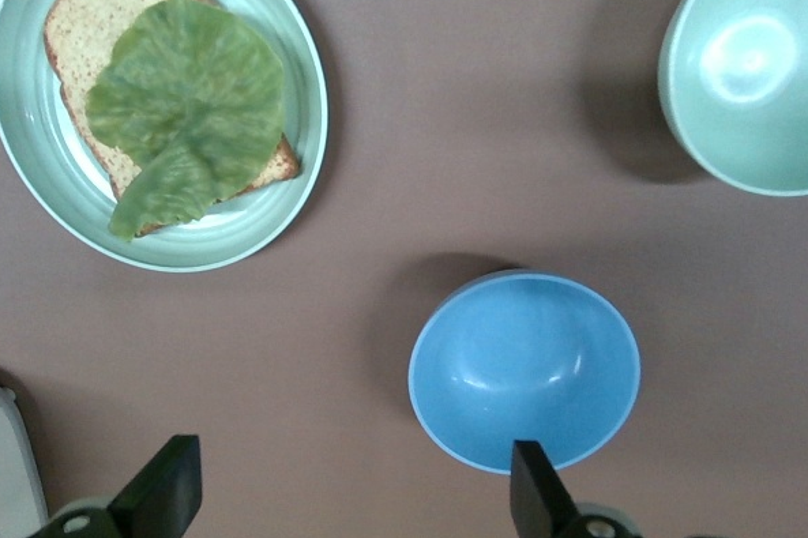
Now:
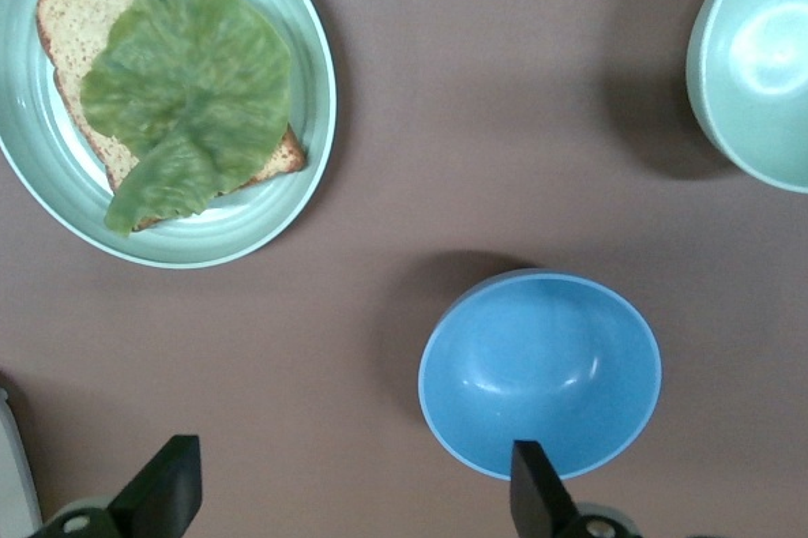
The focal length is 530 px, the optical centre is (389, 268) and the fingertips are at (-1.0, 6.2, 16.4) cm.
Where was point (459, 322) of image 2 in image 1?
[448, 321]
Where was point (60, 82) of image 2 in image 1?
[66, 96]
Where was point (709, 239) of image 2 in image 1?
[686, 239]
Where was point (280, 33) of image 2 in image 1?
[273, 48]
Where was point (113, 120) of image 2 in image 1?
[117, 132]
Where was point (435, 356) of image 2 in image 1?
[424, 354]
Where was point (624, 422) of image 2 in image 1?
[606, 417]
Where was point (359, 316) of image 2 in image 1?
[352, 316]
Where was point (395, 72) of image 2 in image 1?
[384, 83]
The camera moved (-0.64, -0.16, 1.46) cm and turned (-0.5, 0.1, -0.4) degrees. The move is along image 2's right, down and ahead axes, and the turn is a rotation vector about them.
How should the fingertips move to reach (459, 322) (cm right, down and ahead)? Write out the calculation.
Match in image 1: (448, 321)
Lens distortion: small, but there's too little parallax to triangulate reliably
Depth by eye ≈ 32.4 cm
Right of the camera = (x - centre x) · depth / focal length = (459 - 389) · 32.4 / 530 = 4.3 cm
Down from the camera = (y - centre y) · depth / focal length = (322 - 268) · 32.4 / 530 = 3.3 cm
From the fingertips = (right, down, depth) - fingertips = (4.3, 3.3, 32.4) - (-1.0, 6.2, 16.4) = (5.3, -2.9, 16.0) cm
Is that point where the fingertips would close? no
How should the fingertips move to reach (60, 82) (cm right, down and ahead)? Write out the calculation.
Match in image 1: (66, 96)
Lens distortion: small
Without the rotation = (66, 96) rotated by (0.5, -0.1, 0.4) degrees = (65, 88)
Shift in y = 88 - 82 = 6 px, too small to triangulate
Depth by eye ≈ 28.8 cm
Right of the camera ≈ -18.1 cm
Down from the camera ≈ -10.3 cm
From the fingertips = (right, down, depth) - fingertips = (-18.1, -10.3, 28.8) - (-1.0, 6.2, 16.4) = (-17.1, -16.5, 12.4) cm
Is that point where the fingertips would close? no
